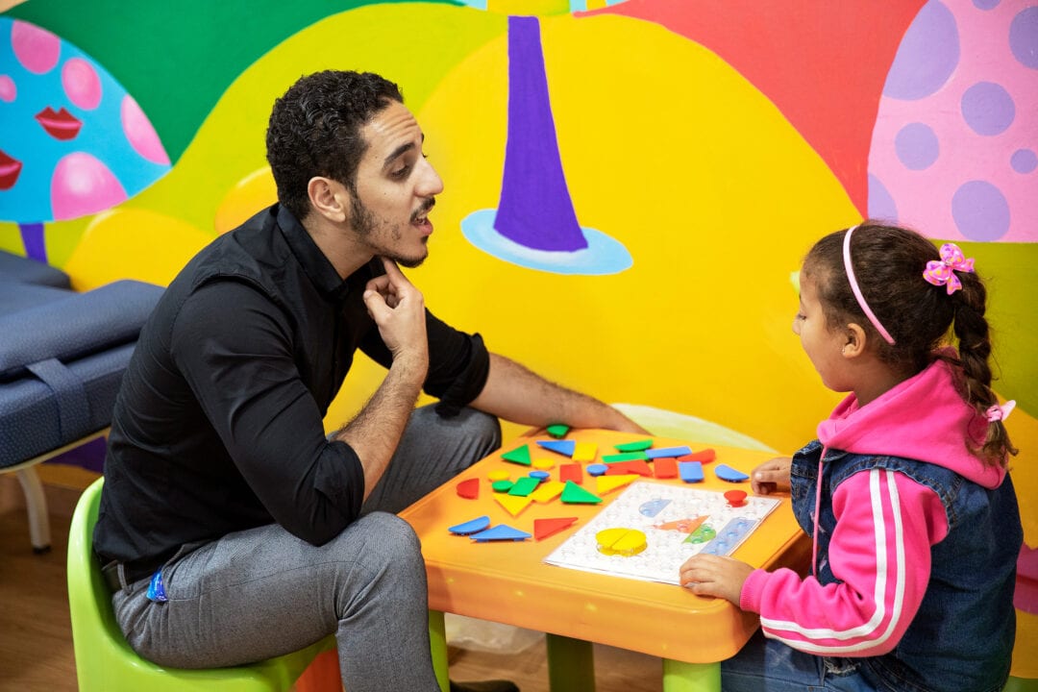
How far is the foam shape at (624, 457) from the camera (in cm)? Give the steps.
Edges: (601, 459), (646, 456)
Physical size ≈ 7.4 cm
Apparent size = √((646 − 601)² + (459 − 456)²) = 45 px
Focal length ≈ 1110 px
Depth = focal length × physical size ÷ apparent size = 1110 × 7.4 ÷ 45 = 182.5 cm
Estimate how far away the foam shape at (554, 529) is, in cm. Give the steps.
Edges: (533, 523), (577, 520)
Physical size ≈ 6.3 cm
Apparent size = √((577 − 533)² + (523 − 520)²) = 44 px
Depth = focal length × physical size ÷ apparent size = 1110 × 6.3 ÷ 44 = 158.9 cm
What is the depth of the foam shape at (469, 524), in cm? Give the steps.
Edges: (449, 533), (490, 519)
Physical size ≈ 6.3 cm
Apparent size = √((490 − 449)² + (533 − 519)²) = 43 px
Depth = focal length × physical size ÷ apparent size = 1110 × 6.3 ÷ 43 = 162.6 cm
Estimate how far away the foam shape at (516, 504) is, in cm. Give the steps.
Edges: (495, 497), (532, 501)
Physical size ≈ 5.7 cm
Apparent size = √((532 − 495)² + (501 − 497)²) = 37 px
Depth = focal length × physical size ÷ apparent size = 1110 × 5.7 ÷ 37 = 171.0 cm
